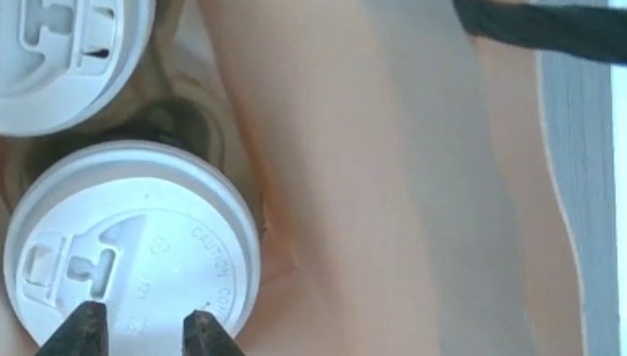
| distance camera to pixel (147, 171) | 0.227 m |
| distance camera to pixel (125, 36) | 0.221 m |
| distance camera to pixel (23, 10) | 0.204 m |
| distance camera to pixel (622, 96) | 0.688 m |
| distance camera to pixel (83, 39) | 0.216 m |
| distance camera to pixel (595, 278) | 0.695 m |
